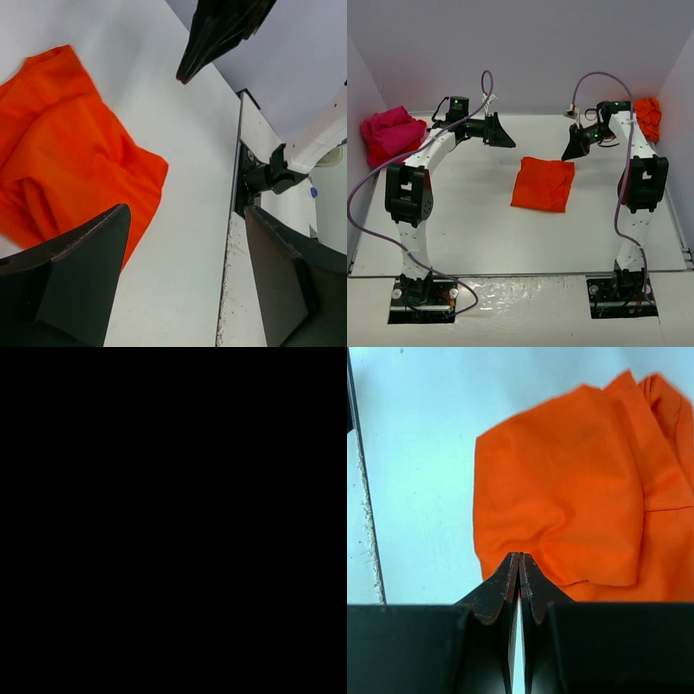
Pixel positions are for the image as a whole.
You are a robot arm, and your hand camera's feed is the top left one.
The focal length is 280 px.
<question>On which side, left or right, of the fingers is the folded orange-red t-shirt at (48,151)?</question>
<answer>left</answer>
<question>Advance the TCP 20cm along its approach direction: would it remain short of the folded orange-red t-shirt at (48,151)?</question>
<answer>no</answer>
